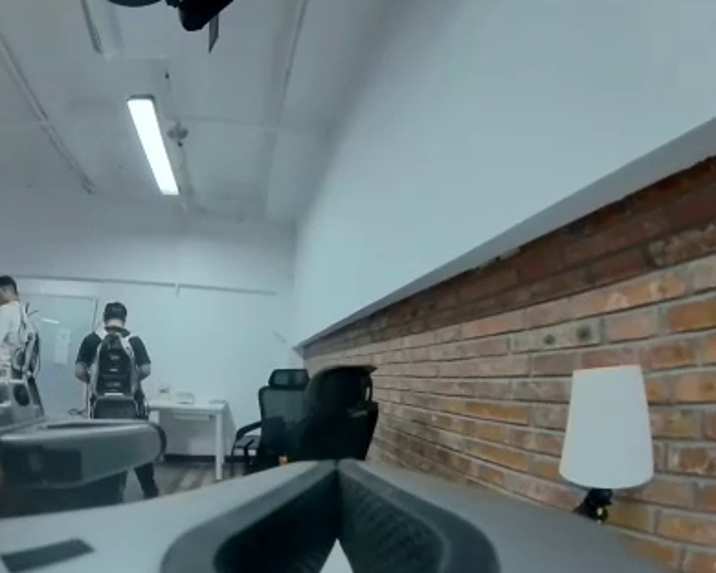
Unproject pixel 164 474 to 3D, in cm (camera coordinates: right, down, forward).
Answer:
(-203.7, 193.8, 210.4)

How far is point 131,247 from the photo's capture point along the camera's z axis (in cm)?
308.6

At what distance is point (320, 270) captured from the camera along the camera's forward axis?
2.215m

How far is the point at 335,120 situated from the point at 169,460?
4.084m

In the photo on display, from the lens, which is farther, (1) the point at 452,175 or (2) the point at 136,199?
(2) the point at 136,199

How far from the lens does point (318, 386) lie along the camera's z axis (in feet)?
2.776

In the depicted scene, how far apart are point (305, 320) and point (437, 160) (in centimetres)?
202.6

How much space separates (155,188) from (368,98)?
3.238 metres

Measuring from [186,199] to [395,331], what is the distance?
3.433 meters

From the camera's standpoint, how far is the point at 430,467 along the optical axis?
2.861 ft

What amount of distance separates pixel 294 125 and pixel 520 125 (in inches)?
89.36

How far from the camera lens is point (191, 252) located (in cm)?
338.7

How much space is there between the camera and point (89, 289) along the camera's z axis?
2.766 metres

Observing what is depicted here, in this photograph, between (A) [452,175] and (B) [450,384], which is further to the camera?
(B) [450,384]

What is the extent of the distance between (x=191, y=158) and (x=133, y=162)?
863 mm

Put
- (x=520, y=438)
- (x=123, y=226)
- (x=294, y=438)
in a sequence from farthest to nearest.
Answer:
(x=123, y=226), (x=294, y=438), (x=520, y=438)

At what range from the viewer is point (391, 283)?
105.6 centimetres

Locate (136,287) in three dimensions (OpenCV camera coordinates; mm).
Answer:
(-2877, -66, 3012)

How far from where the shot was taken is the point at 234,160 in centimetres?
281.1

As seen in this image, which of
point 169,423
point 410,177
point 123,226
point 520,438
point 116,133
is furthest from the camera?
point 123,226

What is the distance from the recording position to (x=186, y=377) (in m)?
2.968

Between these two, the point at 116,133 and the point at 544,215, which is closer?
the point at 544,215

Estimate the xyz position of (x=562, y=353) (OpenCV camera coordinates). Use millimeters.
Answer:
(463, 137, 540)
